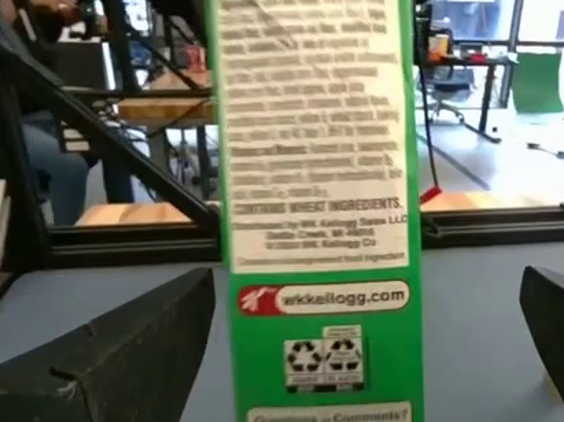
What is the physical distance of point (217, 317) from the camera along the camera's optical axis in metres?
0.43

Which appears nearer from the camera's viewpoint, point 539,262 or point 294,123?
point 294,123

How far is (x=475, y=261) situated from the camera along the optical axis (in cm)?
51.0

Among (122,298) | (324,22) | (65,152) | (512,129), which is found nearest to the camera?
(324,22)

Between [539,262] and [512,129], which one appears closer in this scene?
[539,262]

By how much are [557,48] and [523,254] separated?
14.848ft

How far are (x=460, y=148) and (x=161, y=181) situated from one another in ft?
12.52

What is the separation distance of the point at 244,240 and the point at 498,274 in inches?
18.28

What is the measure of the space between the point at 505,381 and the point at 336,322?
311mm

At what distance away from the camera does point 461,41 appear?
3.79m

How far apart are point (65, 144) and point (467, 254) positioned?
140.8 cm

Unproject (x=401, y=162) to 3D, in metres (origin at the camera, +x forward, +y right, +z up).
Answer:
(0.096, 0.027, 0.011)

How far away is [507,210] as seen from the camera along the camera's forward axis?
60.9 centimetres

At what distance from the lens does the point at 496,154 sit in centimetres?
369.2

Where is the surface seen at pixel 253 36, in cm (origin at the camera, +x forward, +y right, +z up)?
(9.2, -0.6, 3.6)

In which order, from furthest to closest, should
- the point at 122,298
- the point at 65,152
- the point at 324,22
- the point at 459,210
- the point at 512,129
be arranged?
the point at 512,129 > the point at 65,152 > the point at 459,210 > the point at 122,298 > the point at 324,22

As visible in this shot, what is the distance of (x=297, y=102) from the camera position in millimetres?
94

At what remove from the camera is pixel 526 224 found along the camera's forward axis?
569mm

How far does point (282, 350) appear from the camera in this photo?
9.6 centimetres

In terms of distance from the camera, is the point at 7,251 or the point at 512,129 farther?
the point at 512,129

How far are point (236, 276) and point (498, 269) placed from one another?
47.8cm

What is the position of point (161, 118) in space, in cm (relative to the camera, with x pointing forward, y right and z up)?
(144.2, -36.9, 28.9)

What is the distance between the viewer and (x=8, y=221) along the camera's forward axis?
0.50 m
